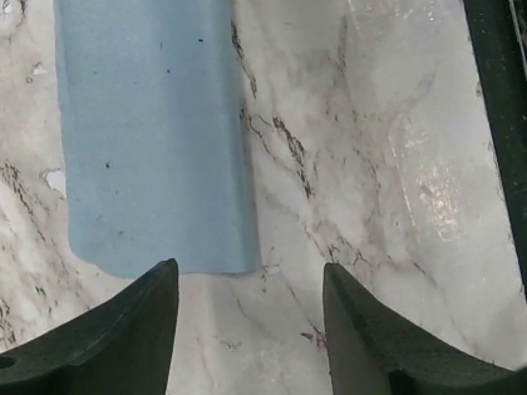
jaw tips to the light-blue cloth at (147, 74) forward along the gripper's pointing direction	6.7cm
the light-blue cloth at (147, 74) offset from gripper (L/R)	left 3.7cm
